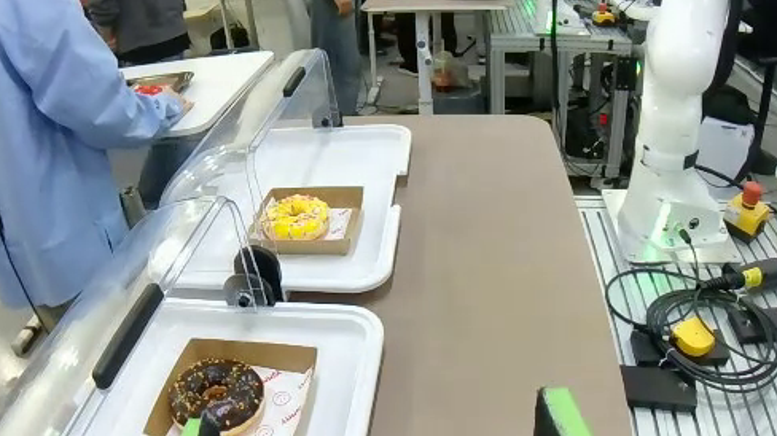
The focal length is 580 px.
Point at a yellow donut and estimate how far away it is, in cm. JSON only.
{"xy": [300, 218], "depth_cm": 76.7}
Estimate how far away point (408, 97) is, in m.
4.07
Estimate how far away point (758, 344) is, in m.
0.68
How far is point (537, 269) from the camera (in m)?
0.68
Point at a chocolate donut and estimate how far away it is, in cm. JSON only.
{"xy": [222, 389], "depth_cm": 54.2}
